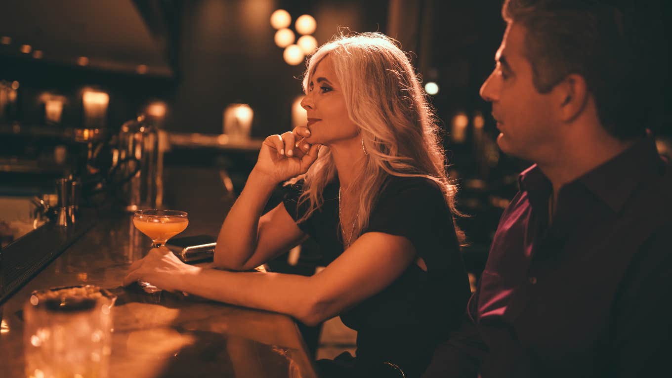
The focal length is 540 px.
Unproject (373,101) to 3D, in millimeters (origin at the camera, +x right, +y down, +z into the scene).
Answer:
(112, -261, 1606)

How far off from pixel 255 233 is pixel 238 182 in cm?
472

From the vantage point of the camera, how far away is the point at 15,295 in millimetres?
1150

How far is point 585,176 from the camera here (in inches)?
41.0

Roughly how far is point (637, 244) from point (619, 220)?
2.2 inches

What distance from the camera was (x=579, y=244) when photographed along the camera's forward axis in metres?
1.04

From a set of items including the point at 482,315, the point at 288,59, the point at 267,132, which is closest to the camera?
the point at 482,315

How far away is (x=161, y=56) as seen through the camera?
6.54 metres

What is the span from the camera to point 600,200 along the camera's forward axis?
1.01 m

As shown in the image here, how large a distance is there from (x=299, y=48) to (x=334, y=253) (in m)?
6.66

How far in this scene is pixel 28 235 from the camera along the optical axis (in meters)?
1.70

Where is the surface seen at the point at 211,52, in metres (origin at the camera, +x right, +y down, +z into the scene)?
(-2.07, -2.26, 8.96)

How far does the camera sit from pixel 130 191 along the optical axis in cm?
236

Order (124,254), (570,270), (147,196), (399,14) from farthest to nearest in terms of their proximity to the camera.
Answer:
(399,14), (147,196), (124,254), (570,270)

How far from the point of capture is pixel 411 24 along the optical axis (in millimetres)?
4508

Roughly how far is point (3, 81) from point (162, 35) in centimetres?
322

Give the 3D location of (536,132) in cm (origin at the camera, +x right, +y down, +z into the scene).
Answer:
(41, -12, 111)

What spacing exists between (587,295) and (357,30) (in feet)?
27.8

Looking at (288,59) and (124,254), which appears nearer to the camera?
(124,254)

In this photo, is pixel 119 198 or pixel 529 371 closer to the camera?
pixel 529 371

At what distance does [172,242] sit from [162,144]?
6.91ft

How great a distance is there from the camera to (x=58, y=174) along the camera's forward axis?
14.0ft

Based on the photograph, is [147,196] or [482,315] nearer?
[482,315]
